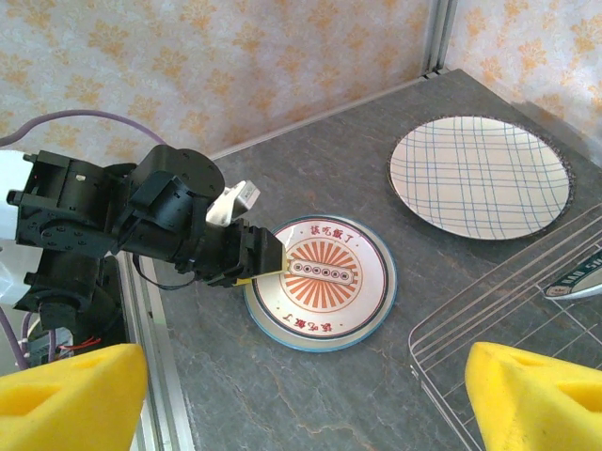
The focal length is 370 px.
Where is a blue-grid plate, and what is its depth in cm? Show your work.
Pixel: (480, 174)
Edge pixels: (392, 156), (569, 200)
Size in the image = sqrt((569 - 392)**2 + (200 - 156)**2) = 182 px
Physical size ~ 25.7 cm
Distance from the camera = focal length * physical size / size in the image = 370 * 25.7 / 182 = 52.2 cm
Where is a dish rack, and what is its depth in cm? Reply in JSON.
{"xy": [489, 311], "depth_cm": 46.2}
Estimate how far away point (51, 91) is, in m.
0.569
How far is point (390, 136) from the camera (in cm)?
67.5
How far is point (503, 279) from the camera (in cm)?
48.5
